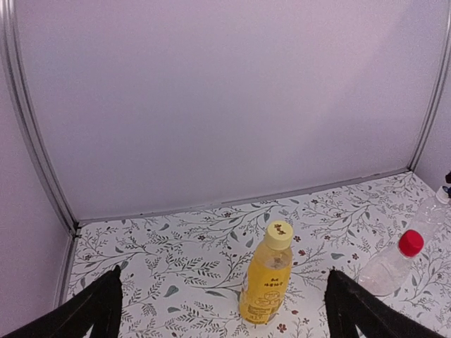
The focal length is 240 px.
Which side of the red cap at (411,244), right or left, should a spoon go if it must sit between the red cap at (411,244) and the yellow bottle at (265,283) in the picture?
Left
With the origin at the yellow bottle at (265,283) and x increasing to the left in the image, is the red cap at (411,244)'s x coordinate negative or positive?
Negative
